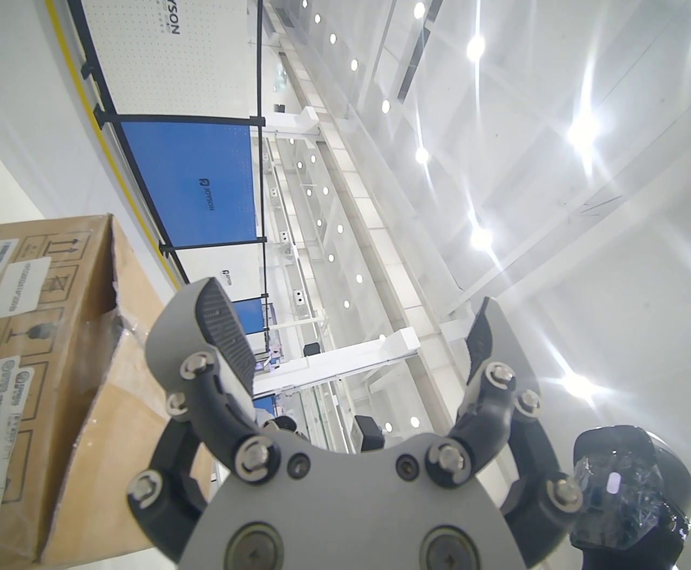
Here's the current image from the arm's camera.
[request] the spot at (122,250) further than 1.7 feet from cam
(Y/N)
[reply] N
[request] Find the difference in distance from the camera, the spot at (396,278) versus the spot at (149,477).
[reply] 20.2 feet
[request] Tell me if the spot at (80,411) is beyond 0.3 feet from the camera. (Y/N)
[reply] Y
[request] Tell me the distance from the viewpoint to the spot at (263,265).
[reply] 12.0 feet
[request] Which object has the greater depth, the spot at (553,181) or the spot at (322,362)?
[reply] the spot at (322,362)
